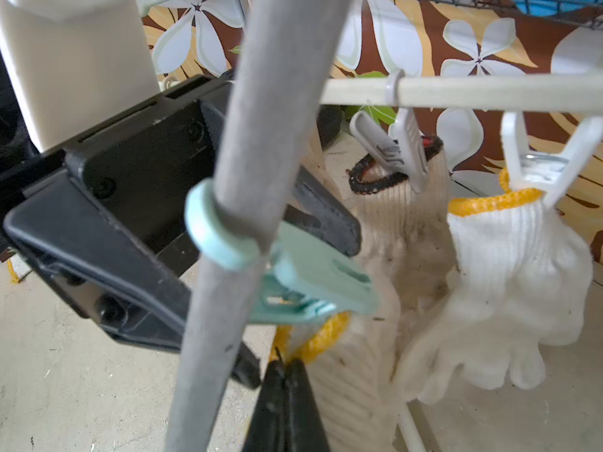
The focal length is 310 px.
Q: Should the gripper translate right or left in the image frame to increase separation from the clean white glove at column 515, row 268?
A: Left.
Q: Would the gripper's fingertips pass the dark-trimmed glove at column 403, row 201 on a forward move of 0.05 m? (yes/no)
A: No.
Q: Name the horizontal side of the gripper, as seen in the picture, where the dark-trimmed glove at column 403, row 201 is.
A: Right.
